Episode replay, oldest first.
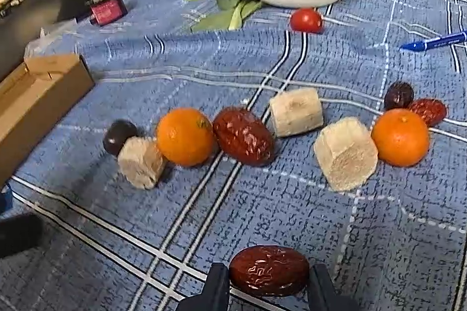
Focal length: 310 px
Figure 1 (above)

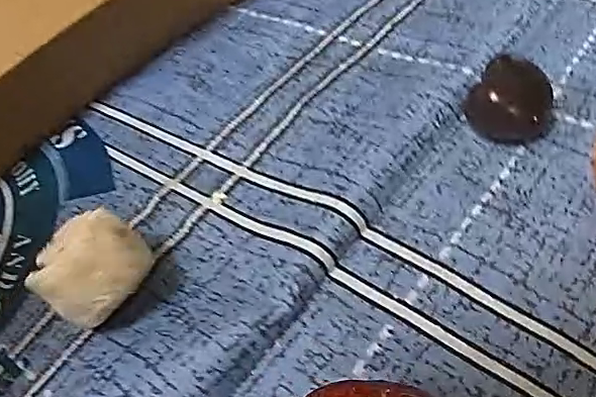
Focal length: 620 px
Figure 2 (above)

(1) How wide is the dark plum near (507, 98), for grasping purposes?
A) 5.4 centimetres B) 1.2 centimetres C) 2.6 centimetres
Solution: C)
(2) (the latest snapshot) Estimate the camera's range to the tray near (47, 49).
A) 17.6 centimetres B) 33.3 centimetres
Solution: A)
